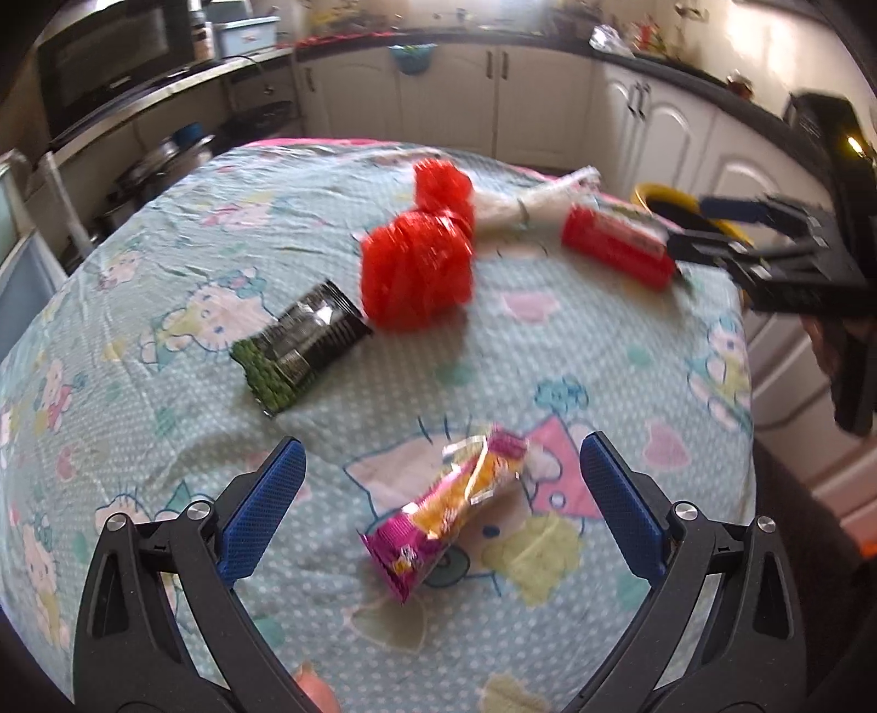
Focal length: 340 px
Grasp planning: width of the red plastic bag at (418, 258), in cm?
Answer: Around 5.7 centimeters across.
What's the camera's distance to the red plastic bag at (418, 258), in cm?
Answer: The depth is 16.7 centimeters.
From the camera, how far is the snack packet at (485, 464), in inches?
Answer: About 5.0 inches from the camera.
